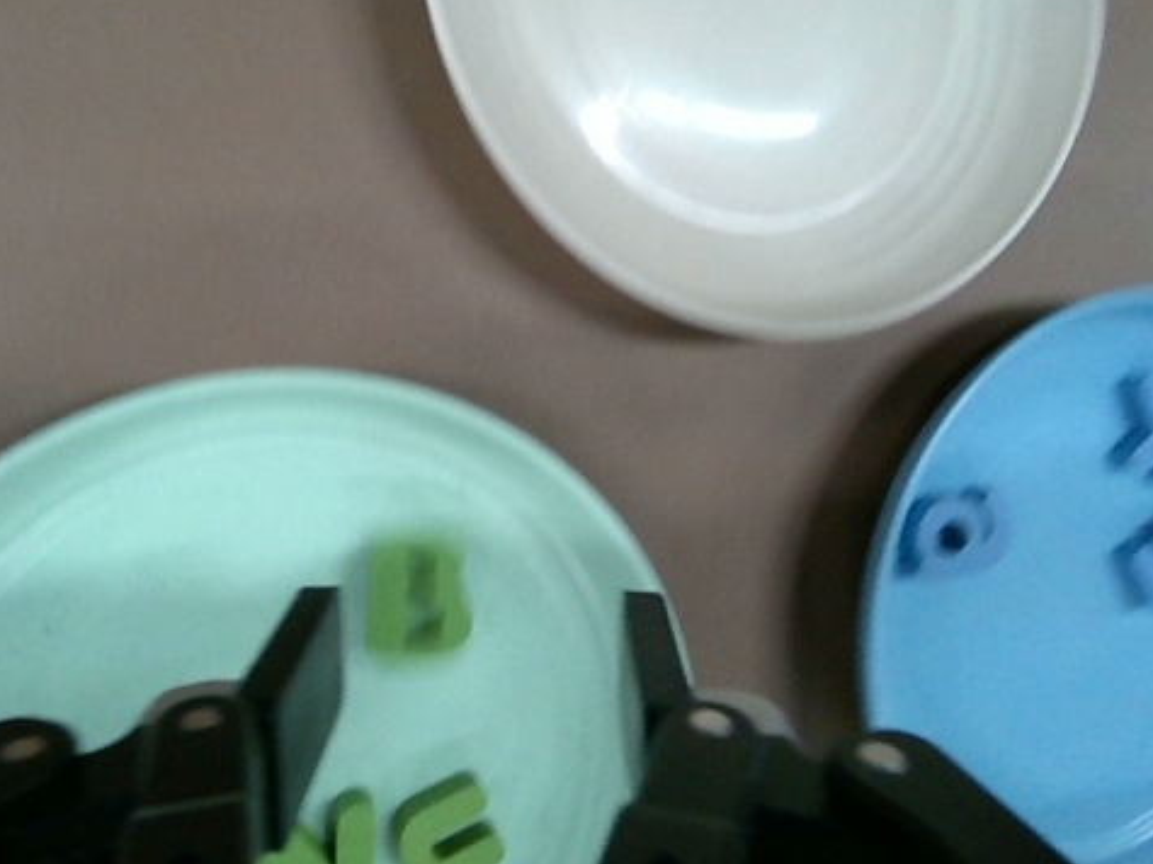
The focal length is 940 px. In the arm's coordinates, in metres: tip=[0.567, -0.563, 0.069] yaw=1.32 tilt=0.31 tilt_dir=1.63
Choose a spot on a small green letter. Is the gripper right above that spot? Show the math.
Small green letter: at (447, 845)
Where the gripper would land: (421, 579)
Error right in the image ≈ 0.006 m
Error up in the image ≈ -0.067 m
Image right, in the arm's axes = (cos(yaw), sin(yaw)) = (cos(1.32), sin(1.32)) = (0.248, 0.969)
Image up, in the arm's axes = (-sin(yaw), cos(yaw)) = (-0.969, 0.248)
Move = error right × image right + error up × image up = 0.006 × (0.248, 0.969) + (-0.067) × (-0.969, 0.248) = (0.066, -0.011) m
New position = tip + move = (0.567, -0.563) + (0.066, -0.011) = (0.633, -0.574) m
Distance to move = √(0.066² + (-0.011)²) = 0.067 m
Lined up (within 0.02 m)? 0.067 ≥ 0.02, so no
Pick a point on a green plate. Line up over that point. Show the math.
Green plate: at (120, 561)
Where the gripper would land: (421, 579)
Error right in the image ≈ -0.066 m
Error up in the image ≈ 0.009 m
Image right, in the arm's axes = (cos(yaw), sin(yaw)) = (cos(1.32), sin(1.32)) = (0.248, 0.969)
Image up, in the arm's axes = (-sin(yaw), cos(yaw)) = (-0.969, 0.248)
Move = error right × image right + error up × image up = -0.066 × (0.248, 0.969) + 0.009 × (-0.969, 0.248) = (-0.025, -0.062) m
New position = tip + move = (0.567, -0.563) + (-0.025, -0.062) = (0.542, -0.625) m
Distance to move = √((-0.025)² + (-0.062)²) = 0.067 m
Already lined up (within 0.02 m)? 0.067 ≥ 0.02, so no
